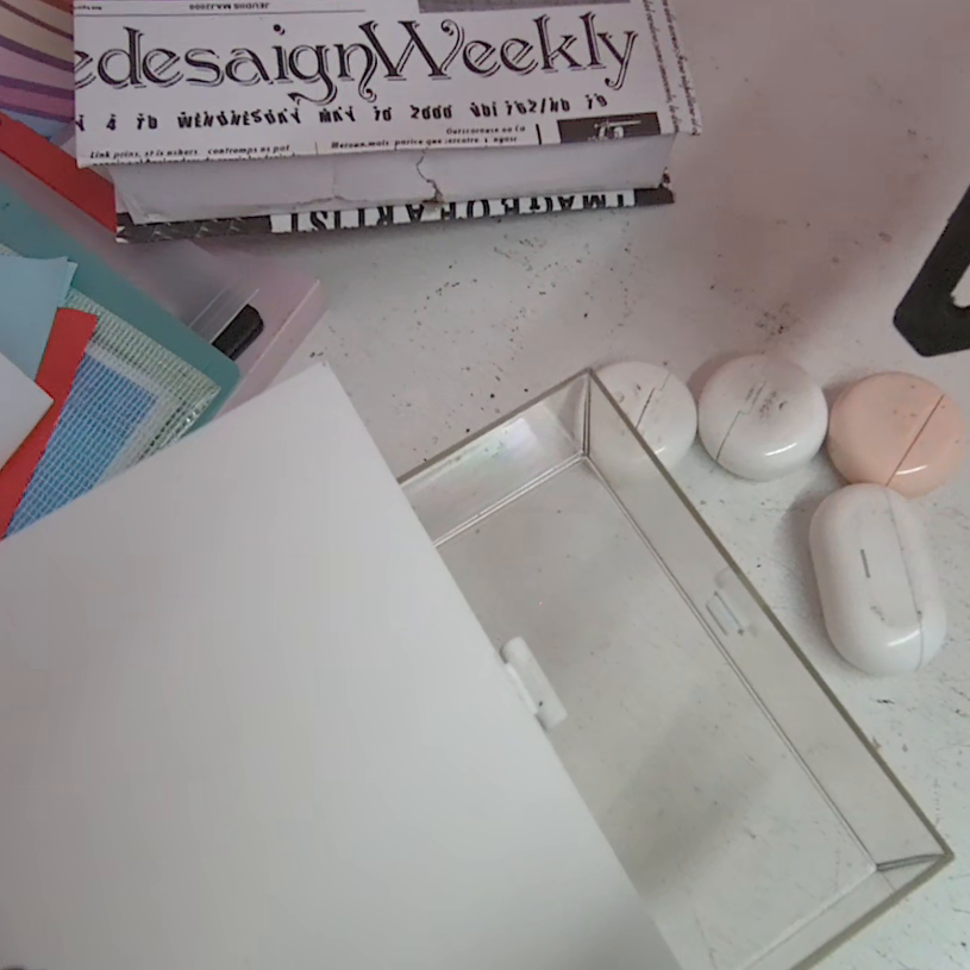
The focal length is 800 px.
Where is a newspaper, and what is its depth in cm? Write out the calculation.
Position in the image: (302, 10)
Opposite edges: (73, 17), (669, 9)
Apparent span = sqrt((669 - 73)^2 + (17 - 9)^2) = 596 px
Real span: about 24.8 cm
Depth = focal length * real span / apparent span = 800 * 24.8 / 596 = 33.3 cm
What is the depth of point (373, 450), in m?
0.167
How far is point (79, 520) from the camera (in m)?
0.163
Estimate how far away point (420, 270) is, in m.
0.372
